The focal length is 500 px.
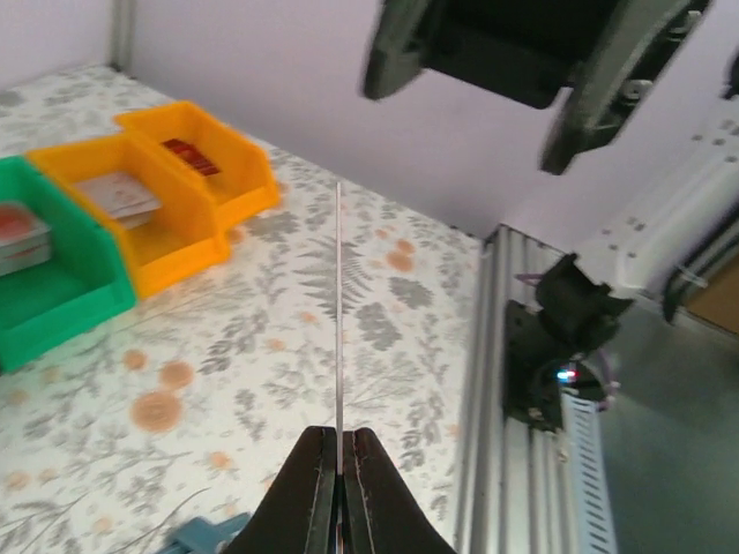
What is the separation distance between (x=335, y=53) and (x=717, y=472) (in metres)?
0.754

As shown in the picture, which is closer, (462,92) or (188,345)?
(188,345)

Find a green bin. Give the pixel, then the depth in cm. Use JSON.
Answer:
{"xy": [13, 271], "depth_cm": 43.6}

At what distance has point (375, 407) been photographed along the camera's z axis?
1.629 feet

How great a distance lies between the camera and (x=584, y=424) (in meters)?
0.588

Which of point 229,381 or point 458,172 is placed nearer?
point 229,381

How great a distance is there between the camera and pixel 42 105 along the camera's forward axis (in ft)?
2.121

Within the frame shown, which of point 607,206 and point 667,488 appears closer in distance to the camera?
point 667,488

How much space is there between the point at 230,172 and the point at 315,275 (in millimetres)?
180

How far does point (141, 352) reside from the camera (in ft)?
1.435

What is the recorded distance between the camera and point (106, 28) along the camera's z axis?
790mm

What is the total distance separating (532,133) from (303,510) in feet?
2.647

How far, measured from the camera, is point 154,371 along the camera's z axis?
1.406ft

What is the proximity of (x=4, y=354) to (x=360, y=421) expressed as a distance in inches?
11.93

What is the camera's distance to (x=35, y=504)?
1.056ft

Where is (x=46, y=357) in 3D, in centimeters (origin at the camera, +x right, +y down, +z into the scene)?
(-27.2, 6.8, 39.9)

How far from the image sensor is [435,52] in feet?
0.615

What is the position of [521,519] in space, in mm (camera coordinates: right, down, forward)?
(137, 221, 464)
